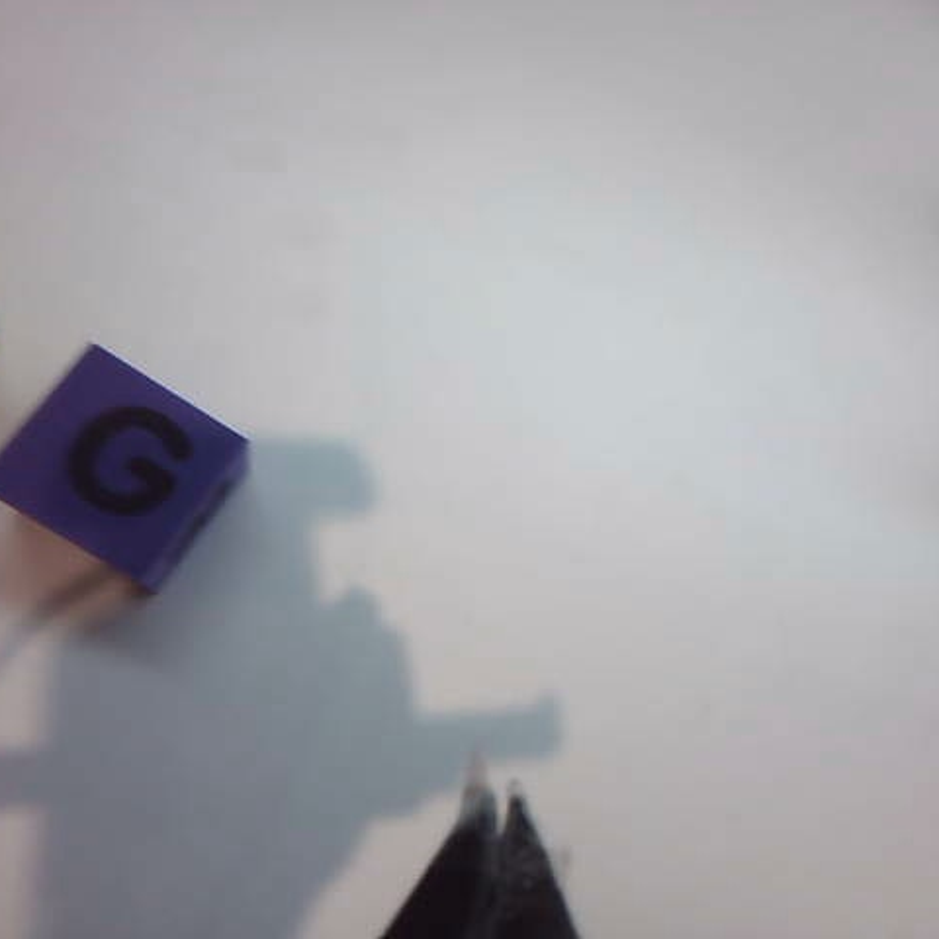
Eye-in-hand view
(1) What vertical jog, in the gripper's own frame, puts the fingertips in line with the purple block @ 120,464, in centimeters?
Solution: down 5.0 centimeters
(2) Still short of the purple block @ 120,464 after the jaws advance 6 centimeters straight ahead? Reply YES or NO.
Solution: YES
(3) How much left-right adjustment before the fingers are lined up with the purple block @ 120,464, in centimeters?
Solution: left 12.4 centimeters
